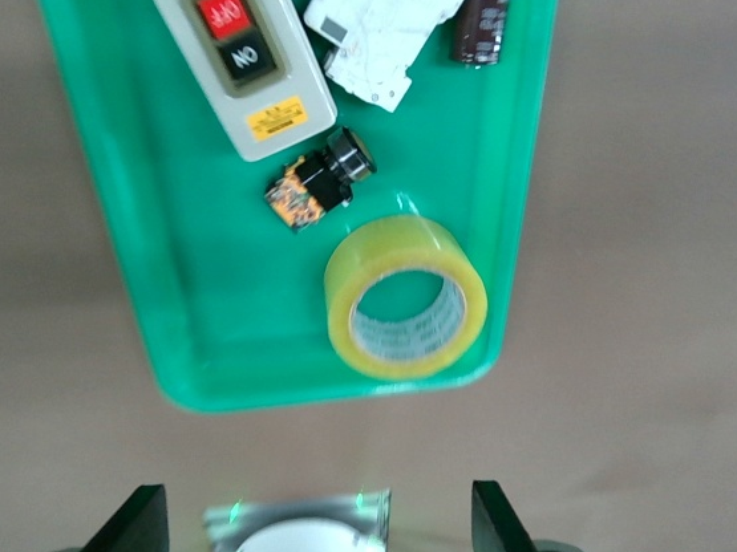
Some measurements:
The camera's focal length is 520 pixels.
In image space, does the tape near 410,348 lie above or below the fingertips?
above
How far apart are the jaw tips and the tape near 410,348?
229 millimetres
